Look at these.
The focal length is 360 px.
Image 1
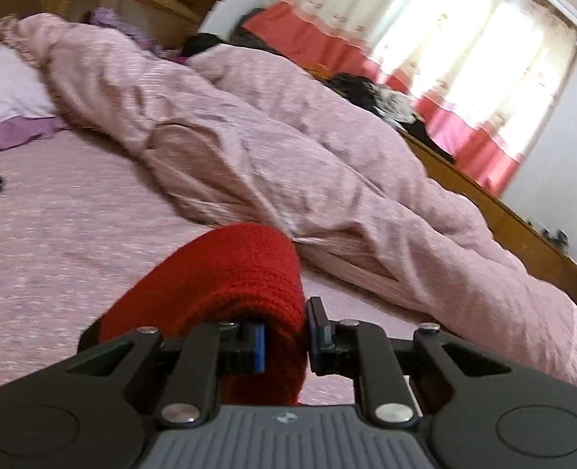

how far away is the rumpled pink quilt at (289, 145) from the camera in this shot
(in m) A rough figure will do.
Measured from the camera, the rumpled pink quilt at (289, 145) is 0.7 meters away.
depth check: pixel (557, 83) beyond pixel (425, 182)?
yes
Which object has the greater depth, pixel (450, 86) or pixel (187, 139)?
When pixel (450, 86) and pixel (187, 139) are compared by camera distance, the farther is pixel (450, 86).
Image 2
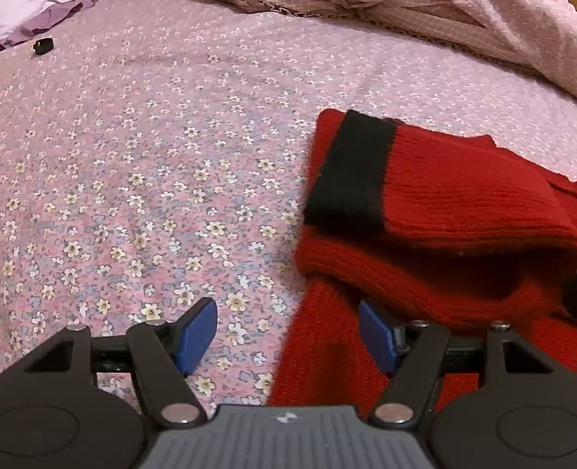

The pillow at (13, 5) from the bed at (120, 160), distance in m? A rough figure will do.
The segment joining the pillow at (13, 5) and the bed at (120, 160) has a length of 0.5 meters.
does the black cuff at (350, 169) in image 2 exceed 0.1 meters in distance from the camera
yes
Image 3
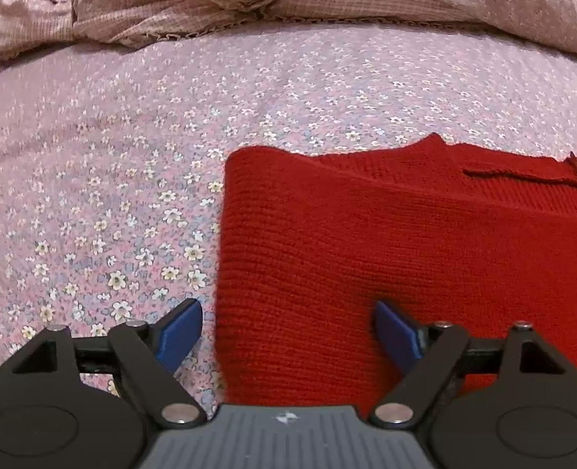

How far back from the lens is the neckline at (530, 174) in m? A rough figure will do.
From where the picture was taken, the neckline at (530, 174) is about 0.2 meters away.
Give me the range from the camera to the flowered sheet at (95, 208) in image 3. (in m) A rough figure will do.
The z-distance from the camera to the flowered sheet at (95, 208) in image 3 is 0.2 meters.
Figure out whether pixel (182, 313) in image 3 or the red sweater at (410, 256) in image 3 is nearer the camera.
When the red sweater at (410, 256) in image 3 and pixel (182, 313) in image 3 are compared by distance to the camera, the closer is pixel (182, 313) in image 3.
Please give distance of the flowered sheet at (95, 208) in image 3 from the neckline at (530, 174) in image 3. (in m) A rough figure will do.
The straight-line distance between the flowered sheet at (95, 208) in image 3 and the neckline at (530, 174) in image 3 is 0.3 meters.
